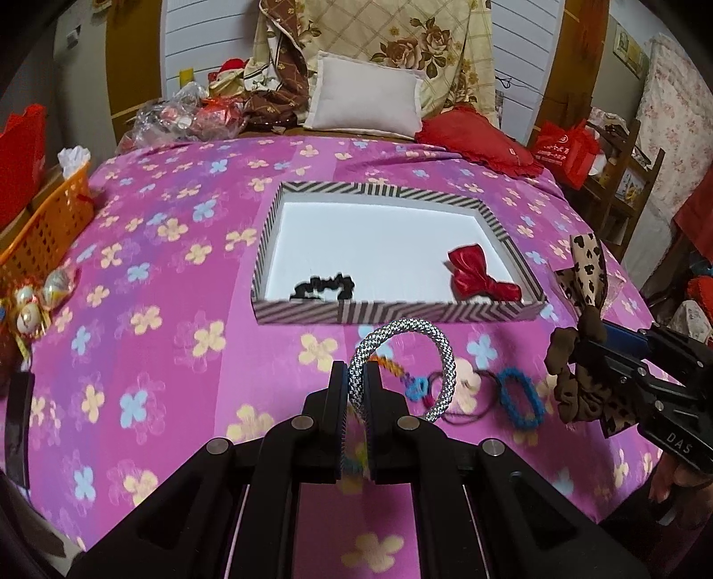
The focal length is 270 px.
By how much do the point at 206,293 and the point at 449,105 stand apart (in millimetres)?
1091

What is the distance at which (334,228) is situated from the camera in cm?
35.8

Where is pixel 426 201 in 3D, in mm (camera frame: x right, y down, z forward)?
(110, -156, 407)

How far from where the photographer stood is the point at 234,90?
69.9cm

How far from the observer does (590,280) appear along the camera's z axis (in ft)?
0.479

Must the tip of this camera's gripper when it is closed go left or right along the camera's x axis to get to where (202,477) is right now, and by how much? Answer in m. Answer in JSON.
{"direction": "left", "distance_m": 0.040}

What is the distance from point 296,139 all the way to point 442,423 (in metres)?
0.678

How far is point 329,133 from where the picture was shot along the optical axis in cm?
77.5

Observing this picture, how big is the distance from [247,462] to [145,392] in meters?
0.207

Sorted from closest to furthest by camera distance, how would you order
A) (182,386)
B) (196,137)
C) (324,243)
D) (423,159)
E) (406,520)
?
(406,520), (182,386), (324,243), (423,159), (196,137)

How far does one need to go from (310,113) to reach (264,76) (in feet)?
0.798

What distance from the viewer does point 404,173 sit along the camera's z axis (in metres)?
0.516

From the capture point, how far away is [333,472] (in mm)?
66

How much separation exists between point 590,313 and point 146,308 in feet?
1.320

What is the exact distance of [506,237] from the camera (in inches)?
13.77

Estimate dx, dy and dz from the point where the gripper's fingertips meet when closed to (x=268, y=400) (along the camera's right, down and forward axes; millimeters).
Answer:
(-72, 48, 76)

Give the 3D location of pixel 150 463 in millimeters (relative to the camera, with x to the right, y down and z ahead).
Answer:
(-171, 137, 147)

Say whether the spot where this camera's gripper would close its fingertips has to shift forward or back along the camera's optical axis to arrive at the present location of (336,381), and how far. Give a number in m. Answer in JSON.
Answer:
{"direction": "back", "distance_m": 0.028}

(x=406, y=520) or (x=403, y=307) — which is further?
(x=403, y=307)

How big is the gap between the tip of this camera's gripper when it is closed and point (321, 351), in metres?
0.117

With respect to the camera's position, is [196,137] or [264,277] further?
[196,137]

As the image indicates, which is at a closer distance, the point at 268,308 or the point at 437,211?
the point at 268,308

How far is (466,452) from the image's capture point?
68 millimetres

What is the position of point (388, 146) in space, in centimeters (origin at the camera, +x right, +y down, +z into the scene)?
(7.7, -37.0, 59.0)

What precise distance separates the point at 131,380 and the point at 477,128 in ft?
3.291

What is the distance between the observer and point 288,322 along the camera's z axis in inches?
9.92

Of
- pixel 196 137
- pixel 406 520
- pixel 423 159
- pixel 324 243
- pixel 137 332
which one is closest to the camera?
pixel 406 520
